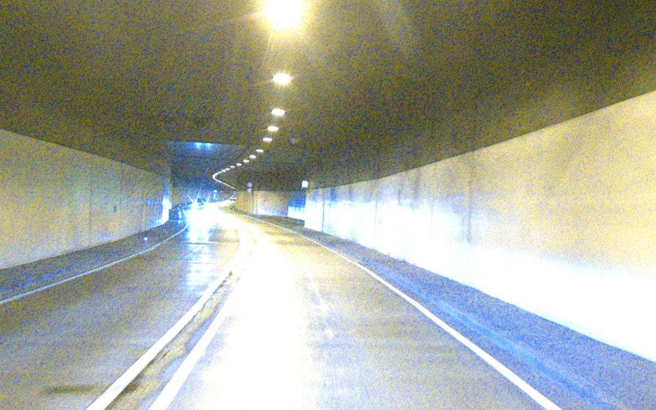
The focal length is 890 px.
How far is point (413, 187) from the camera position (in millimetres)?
25902

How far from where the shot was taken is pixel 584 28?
37.6ft

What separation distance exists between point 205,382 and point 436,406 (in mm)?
2196

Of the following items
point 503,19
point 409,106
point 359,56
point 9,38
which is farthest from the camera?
point 409,106

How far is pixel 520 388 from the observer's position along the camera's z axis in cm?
776

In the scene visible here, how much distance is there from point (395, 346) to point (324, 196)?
44142 millimetres

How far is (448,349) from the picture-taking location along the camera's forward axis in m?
9.86

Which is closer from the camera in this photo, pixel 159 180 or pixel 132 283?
pixel 132 283

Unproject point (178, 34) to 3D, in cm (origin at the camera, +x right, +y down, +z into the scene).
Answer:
(-307, -335, 1839)

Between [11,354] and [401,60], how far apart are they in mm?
13506

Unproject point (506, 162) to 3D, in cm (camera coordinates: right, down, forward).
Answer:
(311, -72, 1544)

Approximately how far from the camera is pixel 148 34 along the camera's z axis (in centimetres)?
1836

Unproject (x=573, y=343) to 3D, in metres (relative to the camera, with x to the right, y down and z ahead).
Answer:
(2.64, 1.41, 9.50)

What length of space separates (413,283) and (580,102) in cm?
773

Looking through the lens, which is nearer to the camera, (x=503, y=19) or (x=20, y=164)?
(x=503, y=19)

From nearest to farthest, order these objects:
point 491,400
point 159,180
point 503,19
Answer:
1. point 491,400
2. point 503,19
3. point 159,180

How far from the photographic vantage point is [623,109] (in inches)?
391

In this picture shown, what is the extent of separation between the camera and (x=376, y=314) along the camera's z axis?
13.1 meters

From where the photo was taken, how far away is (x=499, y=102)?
16.1 metres

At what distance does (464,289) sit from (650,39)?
293 inches

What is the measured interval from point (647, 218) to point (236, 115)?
26908 millimetres

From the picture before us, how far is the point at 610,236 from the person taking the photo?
10.3 metres

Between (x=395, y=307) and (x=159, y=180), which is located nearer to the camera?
(x=395, y=307)
